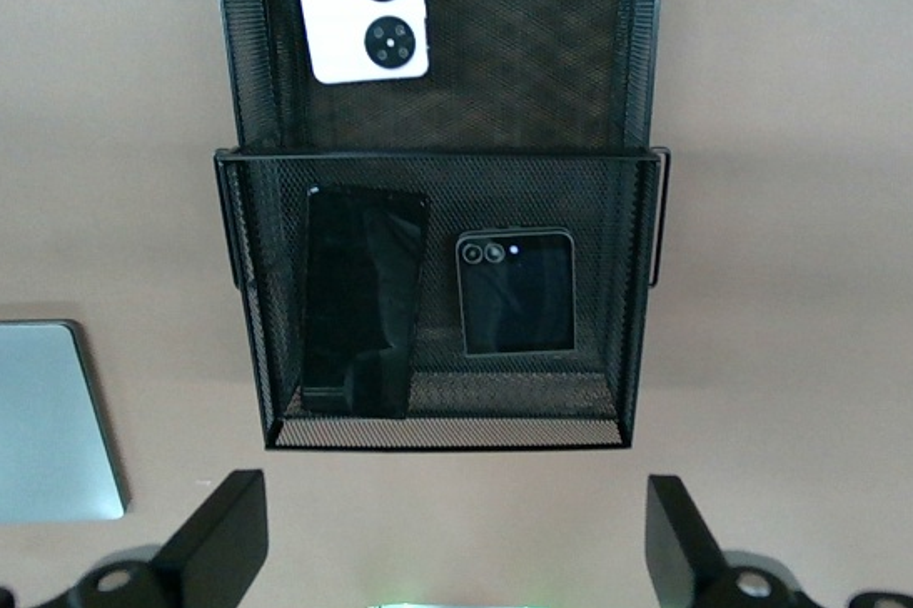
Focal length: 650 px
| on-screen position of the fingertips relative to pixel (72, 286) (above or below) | below |
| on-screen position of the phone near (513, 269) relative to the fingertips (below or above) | above |
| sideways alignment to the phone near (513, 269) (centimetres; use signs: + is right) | 1.9 |
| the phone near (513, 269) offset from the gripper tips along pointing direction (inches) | 11.4 |
